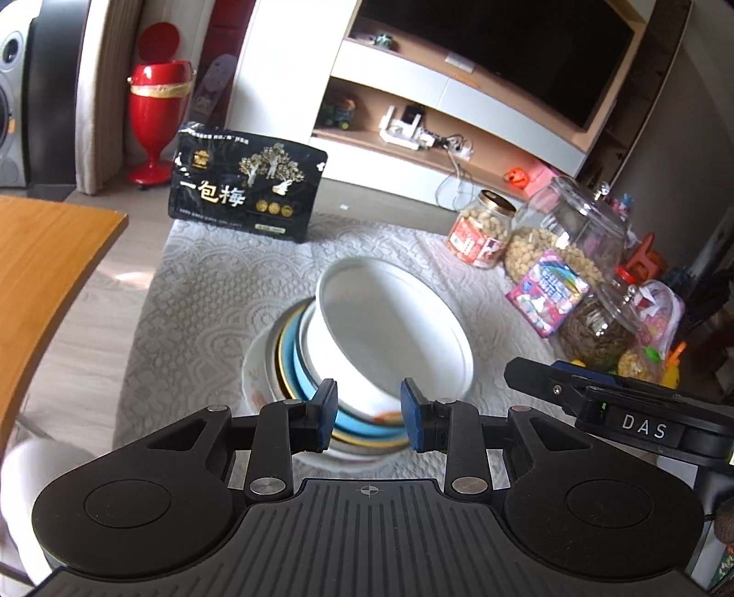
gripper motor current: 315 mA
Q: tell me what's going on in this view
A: a black gripper is over a table with a patterned light cloth, facing a stack of dishes with a white bowl on top. there's a black snack bag behind the stack and some clear jars of food off to the right. further back there's a tv above a white and wood unit.
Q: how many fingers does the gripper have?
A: the gripper has two fingers.
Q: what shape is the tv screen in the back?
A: rectangular
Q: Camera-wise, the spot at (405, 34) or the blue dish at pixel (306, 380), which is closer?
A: the blue dish at pixel (306, 380)
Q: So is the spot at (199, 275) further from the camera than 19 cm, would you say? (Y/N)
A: Y
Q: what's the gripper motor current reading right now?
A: the gripper motor current is 315 mA.
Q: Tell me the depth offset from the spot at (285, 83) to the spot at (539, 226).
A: around -72.2 cm
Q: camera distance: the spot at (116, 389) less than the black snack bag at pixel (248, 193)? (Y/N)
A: N
